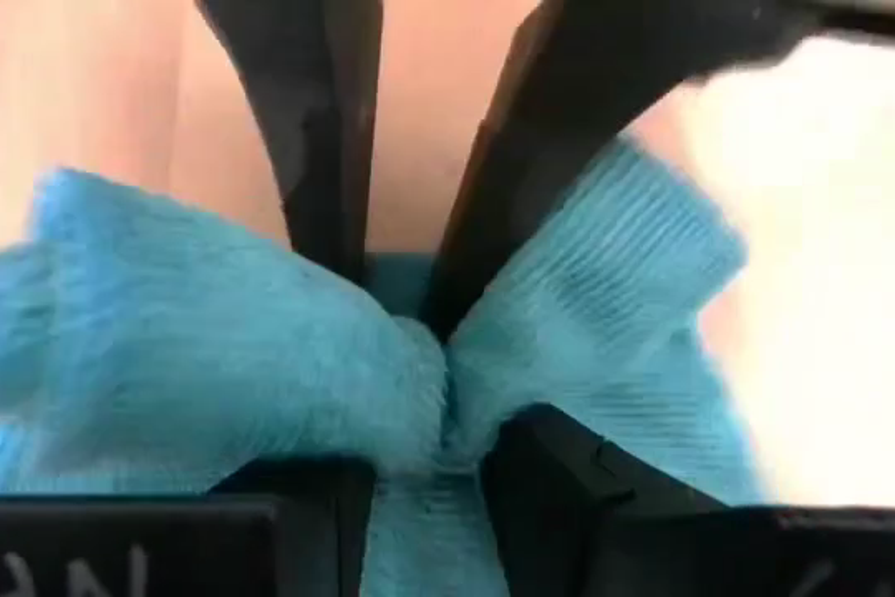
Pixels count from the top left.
(1) Work out where to send the fingers, relative to themselves, to reach the turquoise towel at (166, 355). Answer in centimetres. Roughly is fine.
Solution: Left by 4 cm; up by 2 cm; back by 3 cm
